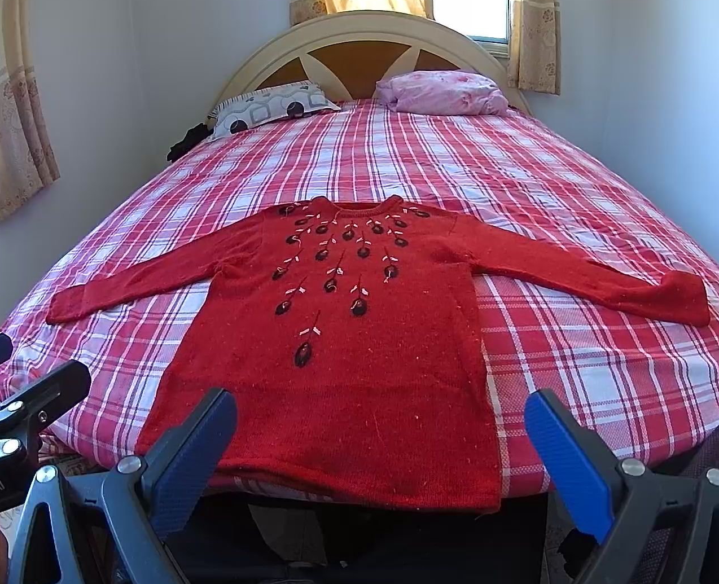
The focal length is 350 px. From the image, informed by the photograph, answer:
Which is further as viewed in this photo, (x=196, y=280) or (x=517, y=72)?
(x=517, y=72)

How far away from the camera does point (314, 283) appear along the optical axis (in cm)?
47.2

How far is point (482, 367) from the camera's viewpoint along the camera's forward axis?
0.32 meters

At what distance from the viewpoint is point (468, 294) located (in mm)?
406

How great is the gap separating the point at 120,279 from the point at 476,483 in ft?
2.09

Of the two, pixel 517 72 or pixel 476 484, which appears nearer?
pixel 476 484

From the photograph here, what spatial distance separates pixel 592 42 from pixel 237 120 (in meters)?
2.12

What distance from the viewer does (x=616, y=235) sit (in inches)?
20.74

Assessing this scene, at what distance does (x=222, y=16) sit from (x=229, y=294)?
6.631 ft

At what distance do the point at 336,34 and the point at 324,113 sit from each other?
0.56 metres

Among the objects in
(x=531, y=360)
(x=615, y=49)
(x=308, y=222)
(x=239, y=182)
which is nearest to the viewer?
(x=531, y=360)

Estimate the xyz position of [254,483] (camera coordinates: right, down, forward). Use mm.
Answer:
(-100, 177, 277)

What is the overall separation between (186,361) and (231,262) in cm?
19.7

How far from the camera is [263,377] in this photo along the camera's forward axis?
0.35m

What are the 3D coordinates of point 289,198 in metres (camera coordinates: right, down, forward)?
(-0.150, -0.198, 0.707)

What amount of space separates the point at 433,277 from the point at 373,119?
1090 millimetres

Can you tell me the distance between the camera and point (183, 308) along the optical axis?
460 millimetres

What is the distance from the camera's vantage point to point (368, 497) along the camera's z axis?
0.823ft

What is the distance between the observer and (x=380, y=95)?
61.19 inches

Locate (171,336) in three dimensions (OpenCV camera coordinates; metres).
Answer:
(-0.253, 0.060, 0.415)

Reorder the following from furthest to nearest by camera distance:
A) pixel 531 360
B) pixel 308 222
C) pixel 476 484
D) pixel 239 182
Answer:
pixel 239 182
pixel 308 222
pixel 531 360
pixel 476 484

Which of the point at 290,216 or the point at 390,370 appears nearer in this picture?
the point at 390,370

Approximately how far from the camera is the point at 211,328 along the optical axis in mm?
415
